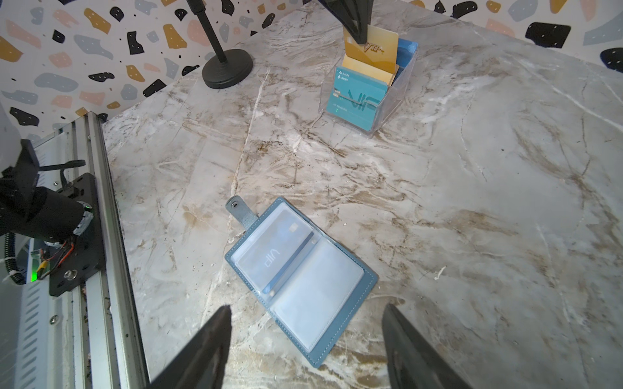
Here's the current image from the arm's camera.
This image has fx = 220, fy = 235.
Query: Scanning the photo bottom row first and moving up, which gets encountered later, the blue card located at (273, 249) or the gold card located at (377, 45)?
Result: the gold card
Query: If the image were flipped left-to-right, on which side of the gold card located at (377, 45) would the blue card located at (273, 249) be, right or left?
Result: right
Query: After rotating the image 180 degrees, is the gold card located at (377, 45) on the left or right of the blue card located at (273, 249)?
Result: left
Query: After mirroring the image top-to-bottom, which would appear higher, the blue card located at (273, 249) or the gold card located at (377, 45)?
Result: the blue card
